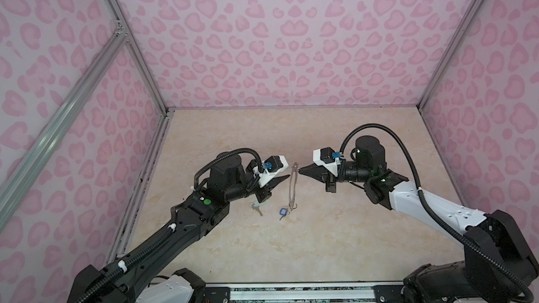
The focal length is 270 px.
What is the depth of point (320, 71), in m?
1.131
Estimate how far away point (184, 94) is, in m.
1.213
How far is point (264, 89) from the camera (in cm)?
120.2
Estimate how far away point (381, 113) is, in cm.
121.8
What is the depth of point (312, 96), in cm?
123.0
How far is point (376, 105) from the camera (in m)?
1.267
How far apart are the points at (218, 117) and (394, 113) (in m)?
0.788
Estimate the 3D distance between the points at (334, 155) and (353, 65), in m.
0.589
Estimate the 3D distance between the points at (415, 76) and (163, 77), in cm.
106.7
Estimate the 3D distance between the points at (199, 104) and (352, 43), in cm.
72.0
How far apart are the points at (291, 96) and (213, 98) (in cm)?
35.1
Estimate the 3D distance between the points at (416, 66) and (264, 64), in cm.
62.7
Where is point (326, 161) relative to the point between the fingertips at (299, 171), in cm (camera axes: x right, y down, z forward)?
5.9, -3.8, -10.3
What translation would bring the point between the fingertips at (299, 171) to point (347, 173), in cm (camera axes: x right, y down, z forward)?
12.0, -0.2, -5.9
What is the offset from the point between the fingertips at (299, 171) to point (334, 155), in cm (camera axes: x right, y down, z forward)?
7.5, -5.5, -11.3
